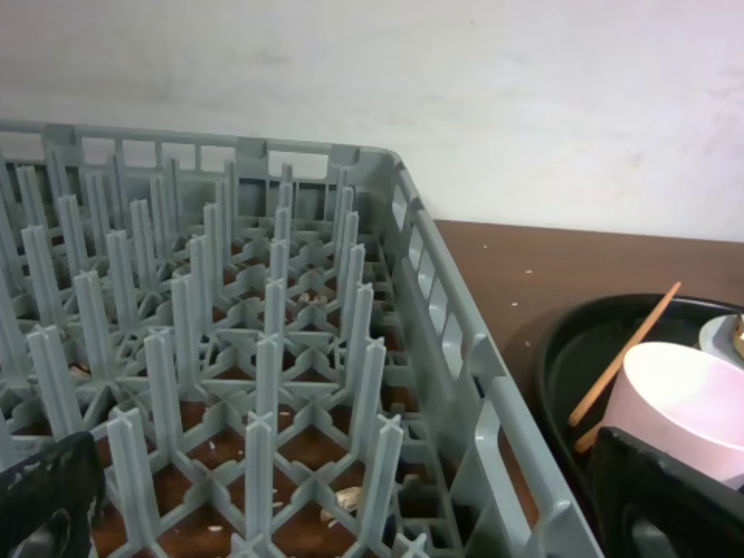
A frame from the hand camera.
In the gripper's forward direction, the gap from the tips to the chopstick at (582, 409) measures 0.203 meters.
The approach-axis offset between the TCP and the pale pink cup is 0.151 meters.
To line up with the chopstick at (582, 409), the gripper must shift right.
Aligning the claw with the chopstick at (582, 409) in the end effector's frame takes 0.161 meters to the right and 0.162 meters down.
